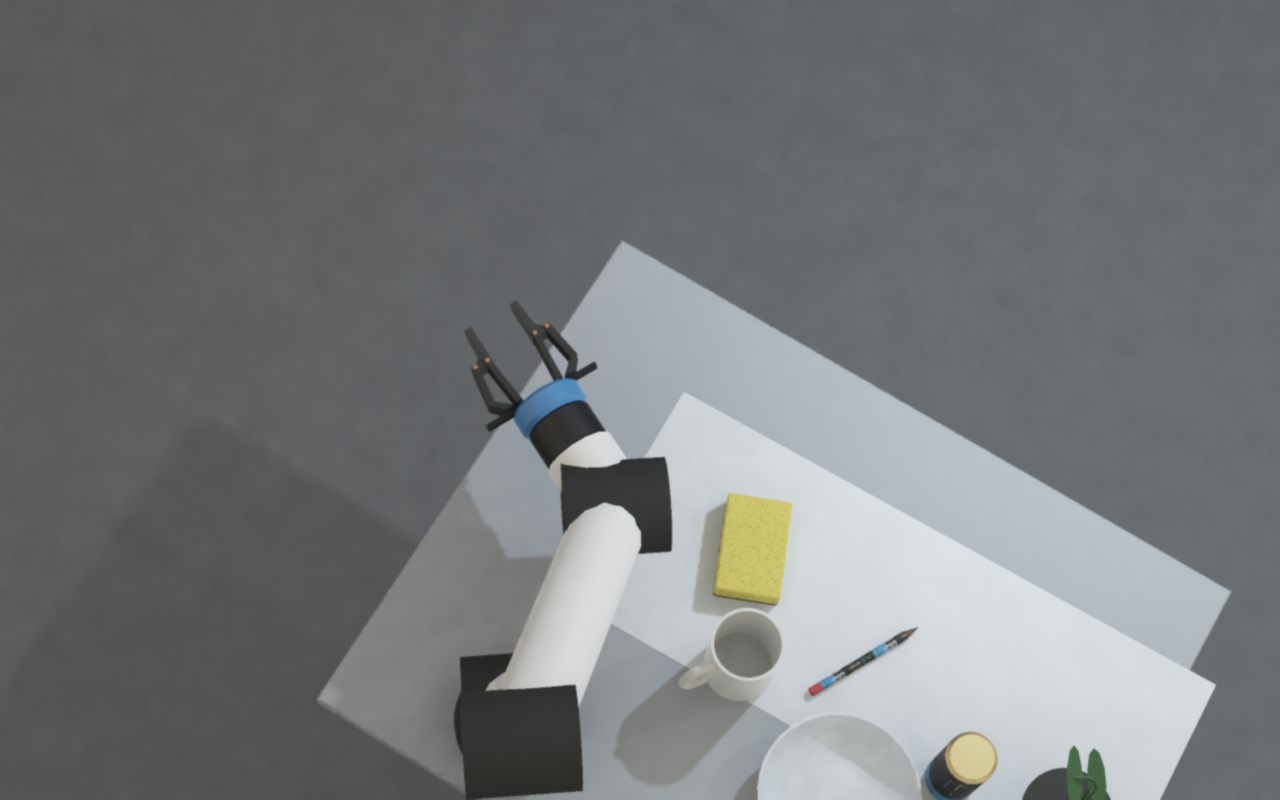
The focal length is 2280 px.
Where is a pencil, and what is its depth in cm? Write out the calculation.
Pixel: (860, 662)
Opposite edges: (810, 692), (917, 627)
Size in the image = √((917 − 810)² + (692 − 627)²) = 125 px
Physical size ≈ 13.8 cm
Distance from the camera = focal length × physical size / size in the image = 2280 × 13.8 / 125 = 251.7 cm
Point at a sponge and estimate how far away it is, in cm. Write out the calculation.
Pixel: (752, 549)
Opposite edges: (745, 600), (760, 497)
Size in the image = √((760 − 745)² + (600 − 497)²) = 104 px
Physical size ≈ 11.5 cm
Distance from the camera = focal length × physical size / size in the image = 2280 × 11.5 / 104 = 252.1 cm
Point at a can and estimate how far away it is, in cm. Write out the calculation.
Pixel: (961, 767)
Opposite edges: (942, 749), (979, 786)
Size in the image = √((979 − 942)² + (786 − 749)²) = 52 px
Physical size ≈ 5.2 cm
Distance from the camera = focal length × physical size / size in the image = 2280 × 5.2 / 52 = 228.0 cm
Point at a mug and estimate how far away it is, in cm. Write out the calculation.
Pixel: (740, 656)
Opposite edges: (717, 693), (769, 615)
Size in the image = √((769 − 717)² + (693 − 615)²) = 94 px
Physical size ≈ 10.2 cm
Distance from the camera = focal length × physical size / size in the image = 2280 × 10.2 / 94 = 247.4 cm
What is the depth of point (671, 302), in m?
2.576
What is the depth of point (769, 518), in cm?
246.5
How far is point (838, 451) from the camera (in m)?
2.528
